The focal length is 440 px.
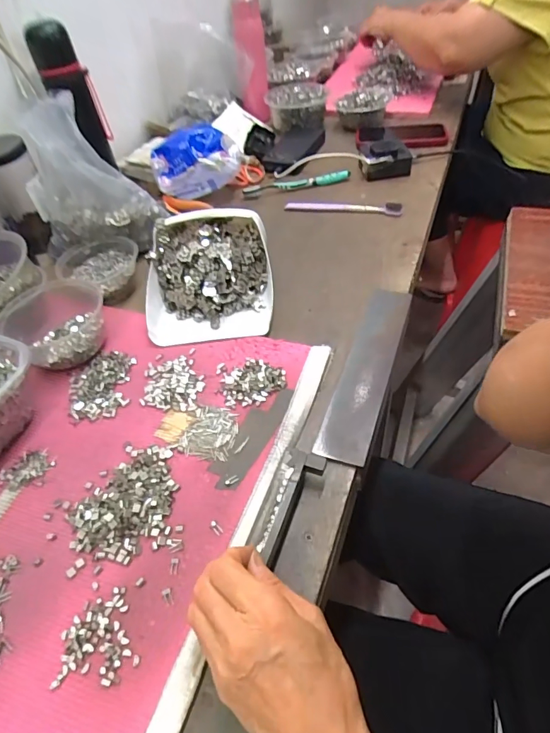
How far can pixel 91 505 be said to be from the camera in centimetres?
37.9

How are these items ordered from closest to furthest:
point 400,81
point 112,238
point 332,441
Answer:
point 332,441
point 112,238
point 400,81

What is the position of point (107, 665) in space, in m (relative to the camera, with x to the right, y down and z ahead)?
(-0.117, 0.209, 0.305)

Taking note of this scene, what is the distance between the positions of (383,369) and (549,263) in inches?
13.37

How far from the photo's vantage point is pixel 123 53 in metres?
0.94

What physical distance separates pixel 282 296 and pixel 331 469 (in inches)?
9.51

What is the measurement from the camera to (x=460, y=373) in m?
1.04

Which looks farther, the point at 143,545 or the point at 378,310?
the point at 378,310

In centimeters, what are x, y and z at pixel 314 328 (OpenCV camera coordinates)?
(4.7, -4.4, 51.7)

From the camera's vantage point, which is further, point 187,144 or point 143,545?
point 187,144

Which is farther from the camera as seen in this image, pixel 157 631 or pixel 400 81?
pixel 400 81

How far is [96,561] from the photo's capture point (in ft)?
1.17

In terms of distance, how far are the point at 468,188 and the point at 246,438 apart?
86.5cm

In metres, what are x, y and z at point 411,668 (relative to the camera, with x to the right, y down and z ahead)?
(0.143, 0.316, 0.456)

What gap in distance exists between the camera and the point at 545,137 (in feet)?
3.03

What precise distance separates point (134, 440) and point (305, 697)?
271 millimetres

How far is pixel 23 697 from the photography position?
0.30 m

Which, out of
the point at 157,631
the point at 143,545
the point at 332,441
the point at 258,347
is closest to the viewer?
the point at 157,631

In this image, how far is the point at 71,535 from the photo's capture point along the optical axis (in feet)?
1.22

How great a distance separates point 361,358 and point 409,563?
248mm

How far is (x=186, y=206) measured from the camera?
28.51 inches

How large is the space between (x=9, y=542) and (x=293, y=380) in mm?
294

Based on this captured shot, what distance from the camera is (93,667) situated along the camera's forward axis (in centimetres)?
30.6
